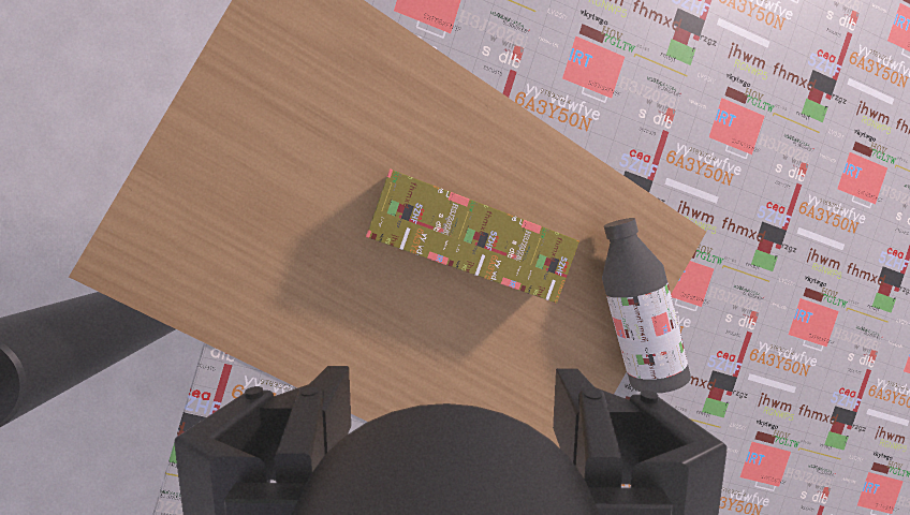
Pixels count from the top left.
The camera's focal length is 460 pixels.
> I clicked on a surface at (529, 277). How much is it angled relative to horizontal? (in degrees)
approximately 0°
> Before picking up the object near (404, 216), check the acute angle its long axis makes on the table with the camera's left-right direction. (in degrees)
approximately 20°
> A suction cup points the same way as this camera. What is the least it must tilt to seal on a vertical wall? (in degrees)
approximately 79°
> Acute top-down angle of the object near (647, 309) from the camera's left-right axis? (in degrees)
approximately 73°
